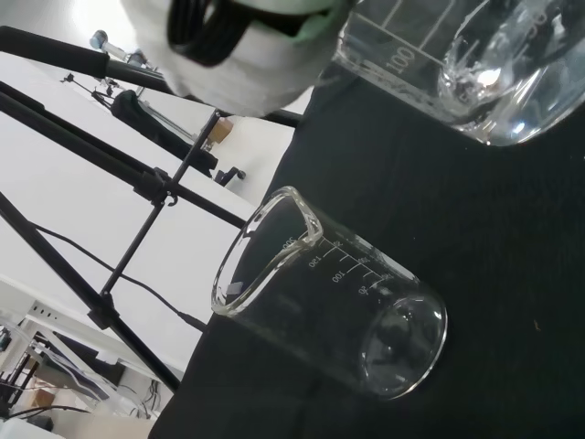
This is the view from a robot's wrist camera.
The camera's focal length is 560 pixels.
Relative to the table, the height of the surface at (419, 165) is 0 centimeters.
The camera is 17 centimeters above the table.
